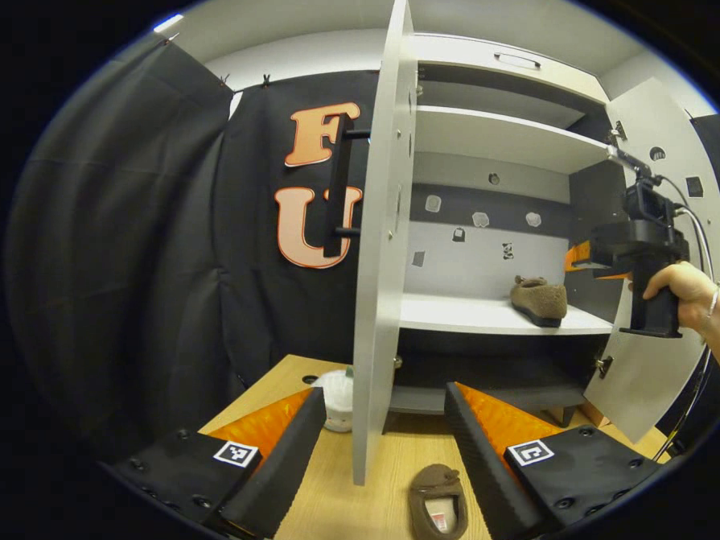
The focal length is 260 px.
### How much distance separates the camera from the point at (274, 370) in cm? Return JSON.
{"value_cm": 76.3}

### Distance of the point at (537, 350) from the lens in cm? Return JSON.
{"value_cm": 61.3}

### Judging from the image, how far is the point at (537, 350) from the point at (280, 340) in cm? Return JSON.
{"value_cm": 94.1}

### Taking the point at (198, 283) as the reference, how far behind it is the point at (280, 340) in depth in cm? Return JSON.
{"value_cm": 14.1}

